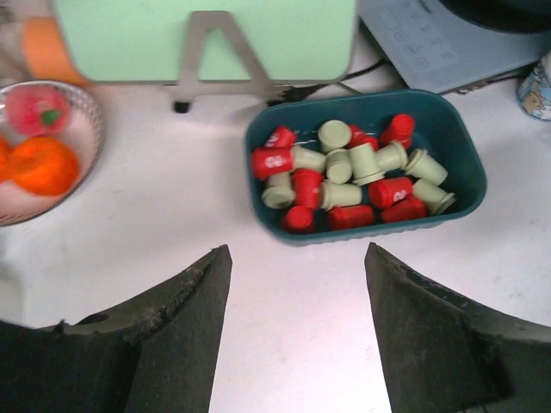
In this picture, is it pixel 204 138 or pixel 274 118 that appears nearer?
pixel 274 118

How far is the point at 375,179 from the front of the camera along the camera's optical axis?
1.217 feet

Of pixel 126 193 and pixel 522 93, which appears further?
pixel 522 93

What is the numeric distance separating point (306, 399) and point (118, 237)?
271mm

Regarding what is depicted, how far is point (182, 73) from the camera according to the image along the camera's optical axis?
15.96 inches

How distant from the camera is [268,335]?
347 millimetres

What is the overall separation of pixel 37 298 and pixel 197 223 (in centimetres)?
19.2

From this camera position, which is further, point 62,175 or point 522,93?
point 522,93

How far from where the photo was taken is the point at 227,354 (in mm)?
341

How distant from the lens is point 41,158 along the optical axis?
371mm

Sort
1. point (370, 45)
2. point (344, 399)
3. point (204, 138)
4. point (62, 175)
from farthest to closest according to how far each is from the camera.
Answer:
point (370, 45) > point (204, 138) > point (62, 175) > point (344, 399)

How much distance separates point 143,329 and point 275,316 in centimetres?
30.1

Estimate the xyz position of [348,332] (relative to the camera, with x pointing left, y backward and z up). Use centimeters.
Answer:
(-7.4, -34.6, -12.8)

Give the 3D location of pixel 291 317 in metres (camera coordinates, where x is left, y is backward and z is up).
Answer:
(-0.016, -0.353, -0.115)

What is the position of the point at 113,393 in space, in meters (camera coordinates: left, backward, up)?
(0.028, -0.057, -0.031)

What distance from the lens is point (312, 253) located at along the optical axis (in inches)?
14.96

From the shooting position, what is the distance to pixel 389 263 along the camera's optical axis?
114 millimetres

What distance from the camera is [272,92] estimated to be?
43.4 cm

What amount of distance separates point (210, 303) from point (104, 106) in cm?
45.1

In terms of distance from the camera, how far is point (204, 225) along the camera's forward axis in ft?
1.301

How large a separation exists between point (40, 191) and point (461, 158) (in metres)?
0.475

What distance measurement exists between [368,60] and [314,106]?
0.169 m

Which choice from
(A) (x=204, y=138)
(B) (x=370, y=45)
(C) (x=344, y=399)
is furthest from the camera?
(B) (x=370, y=45)
